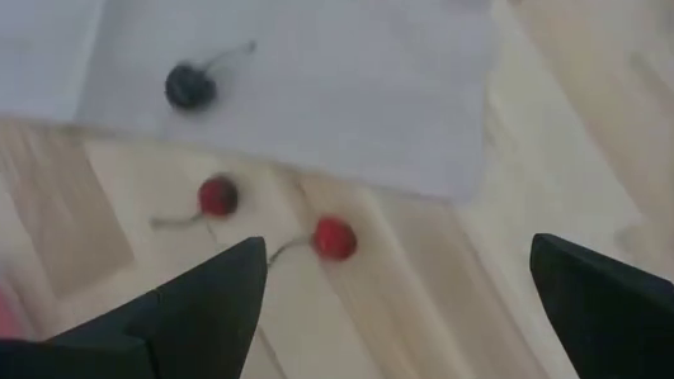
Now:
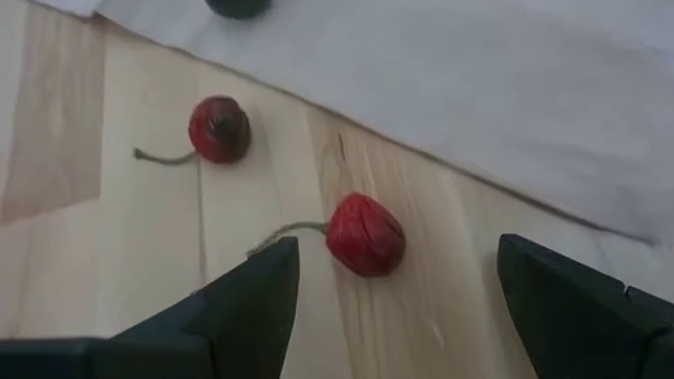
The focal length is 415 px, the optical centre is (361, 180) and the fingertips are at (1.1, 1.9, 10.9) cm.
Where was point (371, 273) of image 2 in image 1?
[340, 259]
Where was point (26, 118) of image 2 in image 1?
[33, 216]
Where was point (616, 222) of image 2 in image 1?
[443, 191]
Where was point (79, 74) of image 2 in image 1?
[67, 170]
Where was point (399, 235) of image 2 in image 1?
[352, 234]
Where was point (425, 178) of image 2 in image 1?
[357, 197]
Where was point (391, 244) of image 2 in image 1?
[352, 242]
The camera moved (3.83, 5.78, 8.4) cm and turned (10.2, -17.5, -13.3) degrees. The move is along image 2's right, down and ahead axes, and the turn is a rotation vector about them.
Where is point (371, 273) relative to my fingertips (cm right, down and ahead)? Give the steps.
Match in image 1: (340, 259)
Lens distortion: small
Without the rotation = (340, 259) rotated by (-10.2, 17.5, 13.3) degrees = (442, 350)
Disparity in y = 350 - 273 = 77 px
Pixels from centre = 350 - 180 = 170 px
Depth = (focal length × move down - pixels from centre × move ahead) / disparity = (415 × 5.78 - 170 × 8.4) / 77 = (2398.7 - 1428) / 77 = 970.7 / 77 = 12.6 cm
Right of the camera = (x - centre x) × depth / focal length = (371 - 361) × 12.6 / 415 = 0.3 cm
Down from the camera = (y - centre y) × depth / focal length = (273 - 180) × 12.6 / 415 = 2.8 cm
Offset = (right, down, depth) - fingertips = (0.3, 2.8, 12.6) - (1.1, 1.9, 10.9) = (-0.8, 0.9, 1.7) cm
Would closing now pinch that exact spot? maybe
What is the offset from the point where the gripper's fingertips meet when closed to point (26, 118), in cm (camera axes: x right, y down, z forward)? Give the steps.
Match in image 1: (33, 216)
Lens distortion: small
Without the rotation = (33, 216) rotated by (-10.2, 17.5, 13.3) degrees = (192, 227)
Disparity in x = 192 - 26 = 166 px
Pixels from centre = 192 - 361 = -169 px
Depth = (focal length × move right - pixels from centre × move ahead) / disparity = (415 × 3.83 - (-169) × 8.4) / 166 = (1589.45 - (-1419.6)) / 166 = 3009.05 / 166 = 18.1 cm
Right of the camera ≈ -14.8 cm
Down from the camera ≈ -2.7 cm
Offset = (right, down, depth) - fingertips = (-14.8, -2.7, 18.1) - (1.1, 1.9, 10.9) = (-15.9, -4.6, 7.2) cm
Would closing now pinch that exact spot? no
